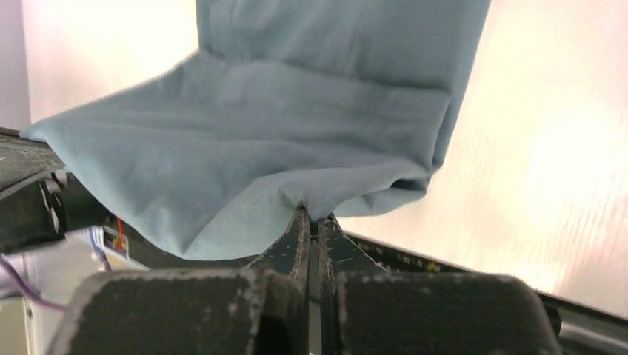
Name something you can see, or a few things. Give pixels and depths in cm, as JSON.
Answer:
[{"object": "cloth", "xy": [281, 141], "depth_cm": 25.2}]

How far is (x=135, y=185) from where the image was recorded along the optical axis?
0.619ft

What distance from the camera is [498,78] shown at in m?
0.218

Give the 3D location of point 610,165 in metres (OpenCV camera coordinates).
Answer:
(0.183, -0.009, 0.197)

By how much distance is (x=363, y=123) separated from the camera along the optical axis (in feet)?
0.811

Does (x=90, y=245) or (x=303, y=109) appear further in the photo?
(x=90, y=245)

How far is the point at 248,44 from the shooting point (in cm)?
30.0

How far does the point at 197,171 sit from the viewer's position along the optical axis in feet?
0.652

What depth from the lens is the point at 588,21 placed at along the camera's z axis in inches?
7.59

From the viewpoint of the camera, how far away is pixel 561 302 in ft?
0.716

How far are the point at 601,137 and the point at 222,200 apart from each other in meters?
0.238

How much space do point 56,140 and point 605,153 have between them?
343mm

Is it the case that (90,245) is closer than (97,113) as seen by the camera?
No

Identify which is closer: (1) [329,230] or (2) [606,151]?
(1) [329,230]

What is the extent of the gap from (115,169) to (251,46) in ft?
0.561

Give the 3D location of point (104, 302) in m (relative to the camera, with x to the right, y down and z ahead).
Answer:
(-0.022, 0.013, 0.033)

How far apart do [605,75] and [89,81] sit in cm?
56.4

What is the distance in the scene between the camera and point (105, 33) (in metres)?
0.416
